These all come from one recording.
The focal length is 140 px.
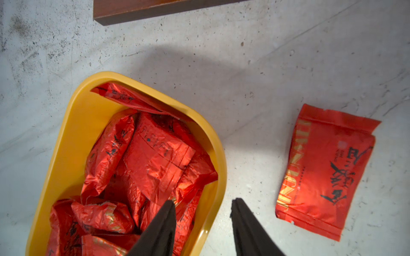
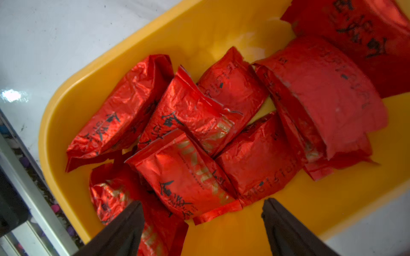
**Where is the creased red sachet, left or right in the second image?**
left

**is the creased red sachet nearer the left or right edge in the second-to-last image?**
left

